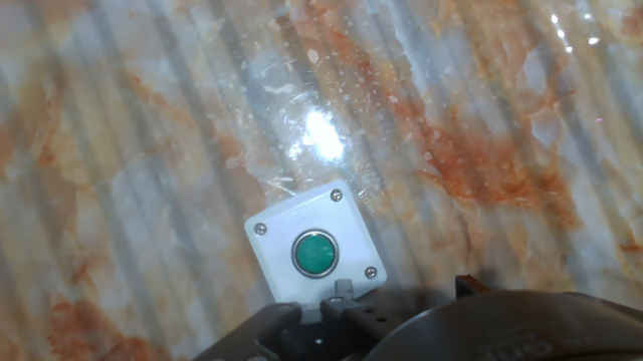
The real-world width of the green button is close to 2.4 cm.
In this image, the depth of the green button is roughly 27.2 cm.
